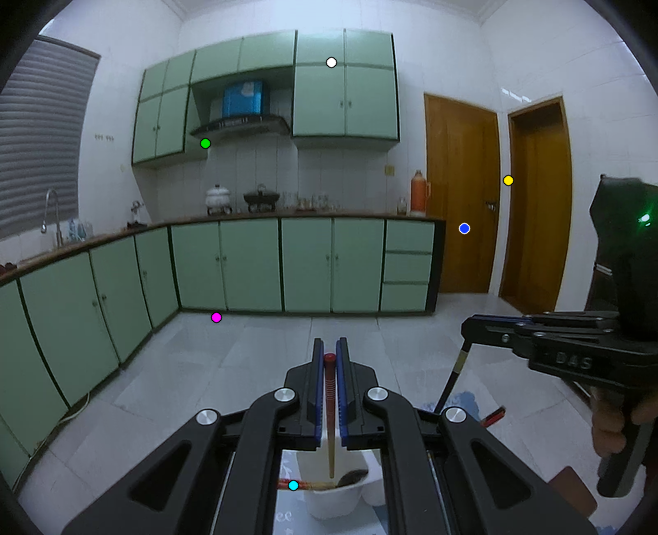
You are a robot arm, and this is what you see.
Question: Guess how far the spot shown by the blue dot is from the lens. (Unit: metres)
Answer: About 2.3 metres.

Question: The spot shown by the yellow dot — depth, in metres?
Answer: About 2.0 metres.

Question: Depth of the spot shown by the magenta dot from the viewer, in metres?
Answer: About 1.9 metres.

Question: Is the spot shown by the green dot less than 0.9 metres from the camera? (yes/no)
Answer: No.

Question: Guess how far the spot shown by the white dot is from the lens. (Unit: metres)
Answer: About 1.4 metres.

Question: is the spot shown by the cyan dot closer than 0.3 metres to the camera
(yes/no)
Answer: Yes.

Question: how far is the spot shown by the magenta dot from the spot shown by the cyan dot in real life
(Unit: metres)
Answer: About 2.0 metres.

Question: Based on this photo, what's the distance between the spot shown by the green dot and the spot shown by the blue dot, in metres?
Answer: About 2.7 metres.

